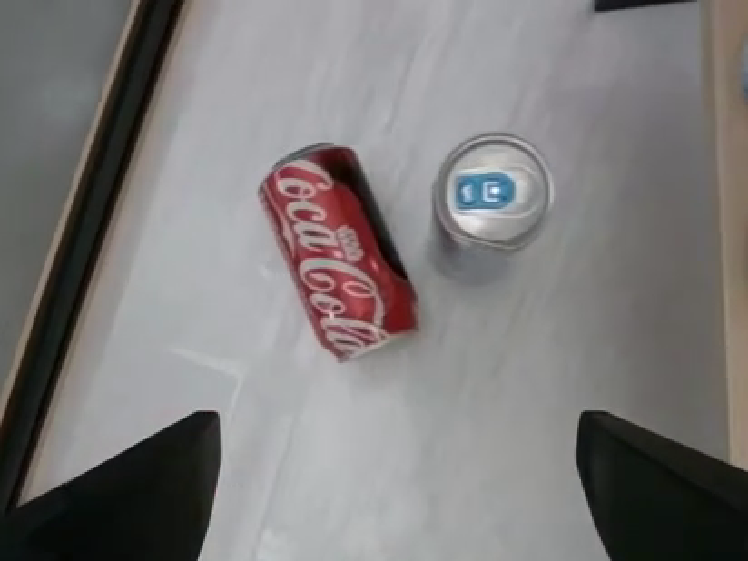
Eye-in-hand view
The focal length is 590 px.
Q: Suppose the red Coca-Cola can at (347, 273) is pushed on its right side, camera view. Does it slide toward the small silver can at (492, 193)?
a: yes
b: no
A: b
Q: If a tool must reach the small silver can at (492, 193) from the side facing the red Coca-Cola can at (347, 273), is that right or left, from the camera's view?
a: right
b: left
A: b
